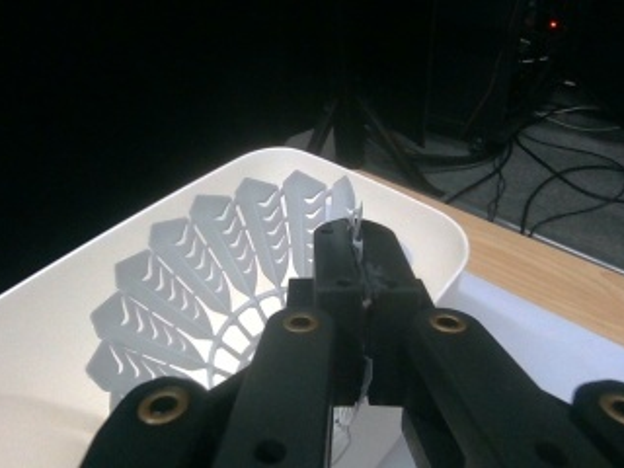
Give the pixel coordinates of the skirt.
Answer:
(217, 283)

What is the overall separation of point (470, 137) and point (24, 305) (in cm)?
157.7

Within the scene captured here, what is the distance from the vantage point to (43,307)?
9.91 inches

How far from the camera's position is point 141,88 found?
1.039m

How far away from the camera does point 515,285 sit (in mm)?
405

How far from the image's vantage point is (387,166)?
1.592 meters

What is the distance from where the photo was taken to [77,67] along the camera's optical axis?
91.8 cm

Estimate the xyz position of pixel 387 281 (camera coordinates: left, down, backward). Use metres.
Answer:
(-0.015, 0.009, -0.083)

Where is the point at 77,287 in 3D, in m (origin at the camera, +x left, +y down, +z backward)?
(0.147, 0.034, -0.263)

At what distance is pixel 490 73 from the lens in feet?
4.201

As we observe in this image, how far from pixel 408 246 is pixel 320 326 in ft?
0.704

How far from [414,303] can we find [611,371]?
321 mm

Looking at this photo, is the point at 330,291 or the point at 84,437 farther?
the point at 84,437

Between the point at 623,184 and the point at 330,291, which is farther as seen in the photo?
the point at 623,184

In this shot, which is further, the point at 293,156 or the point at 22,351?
the point at 293,156

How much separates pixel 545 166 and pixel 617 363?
53.58 inches

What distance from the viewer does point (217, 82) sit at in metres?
1.177

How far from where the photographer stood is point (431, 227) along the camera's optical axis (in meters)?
0.252
